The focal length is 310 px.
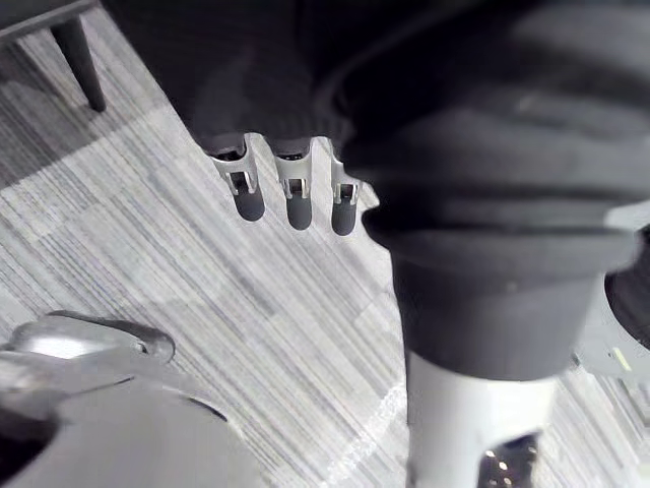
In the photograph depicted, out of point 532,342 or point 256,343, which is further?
point 256,343

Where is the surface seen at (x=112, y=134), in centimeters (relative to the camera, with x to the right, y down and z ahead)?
(-38.7, -21.1, 53.5)

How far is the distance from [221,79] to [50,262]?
574 mm

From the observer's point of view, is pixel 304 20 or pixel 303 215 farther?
pixel 303 215

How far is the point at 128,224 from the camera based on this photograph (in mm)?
526

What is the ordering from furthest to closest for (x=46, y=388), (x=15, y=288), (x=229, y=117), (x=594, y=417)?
(x=594, y=417) > (x=15, y=288) > (x=46, y=388) > (x=229, y=117)

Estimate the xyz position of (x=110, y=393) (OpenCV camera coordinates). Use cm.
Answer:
(-12.8, 7.8, 17.6)

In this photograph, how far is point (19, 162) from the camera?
48.2cm

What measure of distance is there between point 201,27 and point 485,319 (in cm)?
9.0

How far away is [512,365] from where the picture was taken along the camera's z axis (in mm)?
66

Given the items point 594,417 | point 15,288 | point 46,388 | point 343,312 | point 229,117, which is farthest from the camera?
point 594,417

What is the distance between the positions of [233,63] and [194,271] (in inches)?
21.09

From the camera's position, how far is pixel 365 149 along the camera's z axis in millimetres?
66

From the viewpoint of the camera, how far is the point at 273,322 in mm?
603

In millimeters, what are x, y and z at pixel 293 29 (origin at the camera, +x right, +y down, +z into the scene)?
(-8, -44, 61)

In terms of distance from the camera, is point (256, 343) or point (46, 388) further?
point (256, 343)

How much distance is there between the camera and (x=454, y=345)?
68mm

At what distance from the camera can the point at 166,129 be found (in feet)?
1.844

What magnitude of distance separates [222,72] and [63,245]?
22.46 inches

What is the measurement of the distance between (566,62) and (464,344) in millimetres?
52

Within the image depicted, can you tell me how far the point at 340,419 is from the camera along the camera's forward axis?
25.20 inches

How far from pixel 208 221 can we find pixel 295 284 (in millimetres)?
203

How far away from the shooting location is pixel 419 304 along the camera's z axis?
6.9cm
